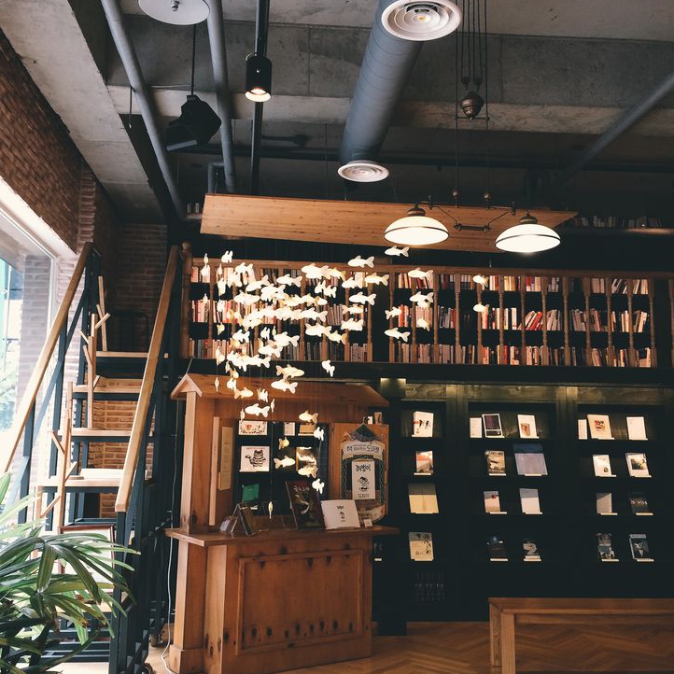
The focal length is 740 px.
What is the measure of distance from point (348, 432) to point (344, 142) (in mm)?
2365

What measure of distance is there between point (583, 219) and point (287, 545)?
5276 millimetres

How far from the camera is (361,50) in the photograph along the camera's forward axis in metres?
5.61

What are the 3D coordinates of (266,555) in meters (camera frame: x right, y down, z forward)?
(-0.50, 1.56, 5.31)

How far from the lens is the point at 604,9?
541cm

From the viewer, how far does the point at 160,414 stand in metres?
6.10

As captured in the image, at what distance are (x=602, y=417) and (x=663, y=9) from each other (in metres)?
4.33

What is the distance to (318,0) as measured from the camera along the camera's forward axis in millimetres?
5255

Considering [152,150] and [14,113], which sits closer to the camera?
[14,113]

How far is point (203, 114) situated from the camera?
5093mm

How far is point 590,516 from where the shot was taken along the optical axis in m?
7.81

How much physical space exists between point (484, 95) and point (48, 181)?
142 inches

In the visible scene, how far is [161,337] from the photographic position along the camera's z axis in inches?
229

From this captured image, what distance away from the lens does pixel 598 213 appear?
966 cm

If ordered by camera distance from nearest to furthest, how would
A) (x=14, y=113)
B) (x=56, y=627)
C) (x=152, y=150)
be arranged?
(x=56, y=627)
(x=14, y=113)
(x=152, y=150)

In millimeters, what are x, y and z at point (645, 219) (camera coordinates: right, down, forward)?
(3498, -1328, 8453)

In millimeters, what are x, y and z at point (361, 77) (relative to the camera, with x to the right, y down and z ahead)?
(165, -1729, 4971)

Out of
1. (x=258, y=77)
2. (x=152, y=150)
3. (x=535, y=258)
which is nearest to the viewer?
(x=258, y=77)

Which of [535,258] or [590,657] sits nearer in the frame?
[590,657]

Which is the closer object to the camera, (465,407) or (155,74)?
(155,74)

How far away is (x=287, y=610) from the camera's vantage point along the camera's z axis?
17.6ft

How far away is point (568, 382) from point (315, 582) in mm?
3475

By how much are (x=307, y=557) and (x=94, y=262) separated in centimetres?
366
